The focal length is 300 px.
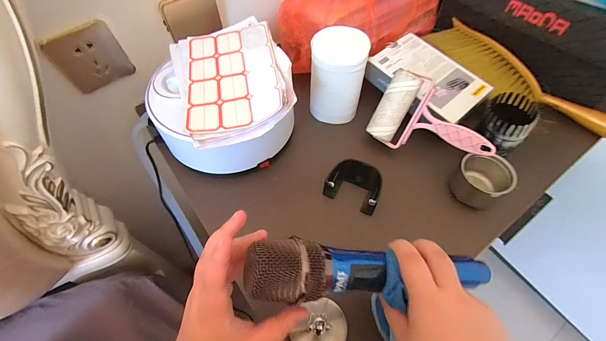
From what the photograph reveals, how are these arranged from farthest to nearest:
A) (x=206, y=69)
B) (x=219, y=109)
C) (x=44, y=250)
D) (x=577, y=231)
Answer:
(x=577, y=231) → (x=44, y=250) → (x=206, y=69) → (x=219, y=109)

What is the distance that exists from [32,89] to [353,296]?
0.41 meters

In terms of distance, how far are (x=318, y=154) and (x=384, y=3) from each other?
0.901ft

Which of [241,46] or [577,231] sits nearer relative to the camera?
[241,46]

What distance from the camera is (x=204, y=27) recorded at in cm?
48.6

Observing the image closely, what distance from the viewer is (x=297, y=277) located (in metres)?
0.22

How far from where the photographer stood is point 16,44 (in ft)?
0.94

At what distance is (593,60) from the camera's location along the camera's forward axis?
1.426 feet

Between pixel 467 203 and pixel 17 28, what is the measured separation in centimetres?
54.0

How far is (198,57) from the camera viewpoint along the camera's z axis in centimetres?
42.8

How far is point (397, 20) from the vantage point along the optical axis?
505mm

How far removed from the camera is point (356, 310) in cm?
33.5

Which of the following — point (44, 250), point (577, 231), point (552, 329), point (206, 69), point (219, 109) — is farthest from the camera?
point (577, 231)

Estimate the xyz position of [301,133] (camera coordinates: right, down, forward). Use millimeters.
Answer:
(-2, -59, 473)

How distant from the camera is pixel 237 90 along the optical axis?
1.266 ft

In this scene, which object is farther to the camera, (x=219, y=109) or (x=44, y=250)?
(x=44, y=250)

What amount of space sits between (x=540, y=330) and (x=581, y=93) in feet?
3.10

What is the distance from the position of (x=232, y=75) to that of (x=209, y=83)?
34 millimetres

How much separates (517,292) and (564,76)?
37.13 inches

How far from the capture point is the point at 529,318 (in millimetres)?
1057

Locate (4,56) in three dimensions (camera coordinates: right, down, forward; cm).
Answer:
(-28.4, -10.9, 28.3)

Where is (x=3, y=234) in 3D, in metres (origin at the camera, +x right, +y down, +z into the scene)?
(-0.383, 0.081, 0.380)

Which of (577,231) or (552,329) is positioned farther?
(577,231)
